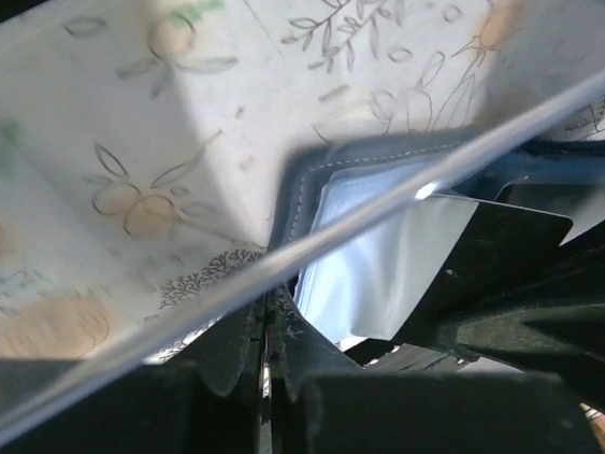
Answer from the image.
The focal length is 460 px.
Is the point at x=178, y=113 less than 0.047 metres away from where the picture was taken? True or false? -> false
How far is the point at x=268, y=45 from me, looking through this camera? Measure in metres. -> Close to 0.092 metres.
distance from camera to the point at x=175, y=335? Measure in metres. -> The depth is 0.144 metres.
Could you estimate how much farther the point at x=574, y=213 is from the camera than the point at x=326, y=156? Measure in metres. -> 0.032 metres more distance.
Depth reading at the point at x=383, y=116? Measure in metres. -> I'd estimate 0.126 metres.
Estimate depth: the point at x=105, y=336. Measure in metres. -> 0.127 metres from the camera.
